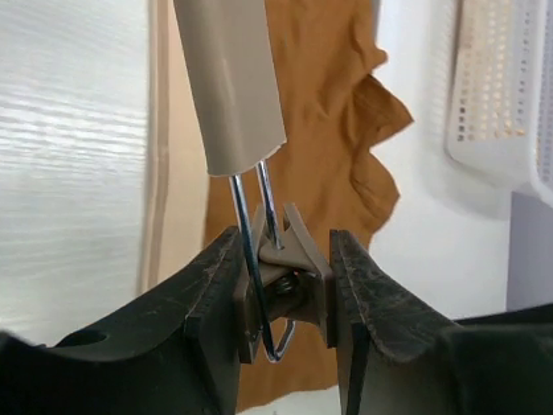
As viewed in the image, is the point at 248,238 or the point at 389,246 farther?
the point at 389,246

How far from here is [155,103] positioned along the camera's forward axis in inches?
10.66

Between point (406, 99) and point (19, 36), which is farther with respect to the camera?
point (406, 99)

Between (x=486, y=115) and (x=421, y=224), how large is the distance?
132 millimetres

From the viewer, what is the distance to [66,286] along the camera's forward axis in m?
0.24

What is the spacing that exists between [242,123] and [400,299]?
4.7cm

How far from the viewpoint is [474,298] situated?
657 mm

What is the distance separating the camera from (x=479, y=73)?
0.54 m

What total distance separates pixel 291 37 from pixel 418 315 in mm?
293

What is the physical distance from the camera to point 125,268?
0.27 metres

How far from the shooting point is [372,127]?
1.285 feet

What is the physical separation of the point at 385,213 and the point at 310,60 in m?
0.14

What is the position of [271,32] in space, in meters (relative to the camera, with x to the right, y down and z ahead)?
(-0.003, -0.113, 0.330)

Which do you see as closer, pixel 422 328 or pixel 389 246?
pixel 422 328

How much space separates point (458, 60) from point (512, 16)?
7.2 cm

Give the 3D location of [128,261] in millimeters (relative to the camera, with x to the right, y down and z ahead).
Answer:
(-74, 27, 267)

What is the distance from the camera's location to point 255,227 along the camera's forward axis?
0.14 m

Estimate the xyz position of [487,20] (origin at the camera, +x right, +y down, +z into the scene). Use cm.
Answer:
(23.0, -20.4, 53.8)

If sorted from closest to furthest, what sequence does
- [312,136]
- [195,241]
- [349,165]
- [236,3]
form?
[236,3] < [195,241] < [312,136] < [349,165]

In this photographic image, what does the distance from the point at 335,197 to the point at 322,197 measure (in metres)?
0.01

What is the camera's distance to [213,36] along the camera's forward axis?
10.0 cm

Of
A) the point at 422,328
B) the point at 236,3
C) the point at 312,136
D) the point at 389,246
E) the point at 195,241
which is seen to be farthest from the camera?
the point at 389,246

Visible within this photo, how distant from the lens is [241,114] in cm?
10.7
